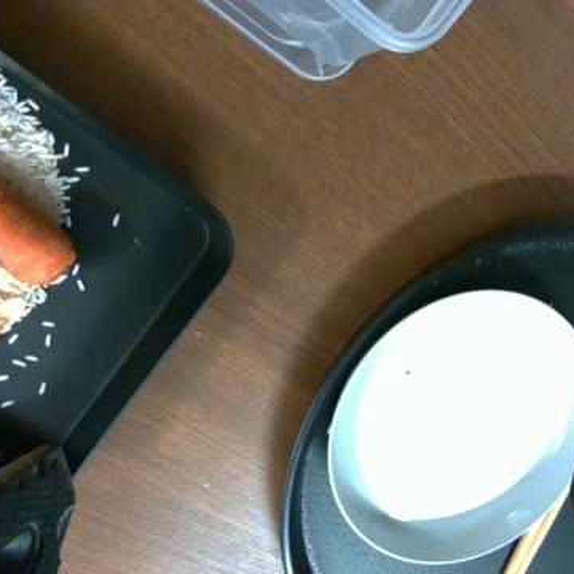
Could you tell me the width of the white bowl (m)? A rough figure will do.
0.19

In the actual world, the white bowl near [464, 415] is how far from the carrot near [18, 236] (m)? A rough figure will do.
0.28

What's the camera depth reading for the carrot (m)? A rough figure will do.
0.23

For this image, determine the depth of the white bowl. (in m) A rough figure will do.
0.34

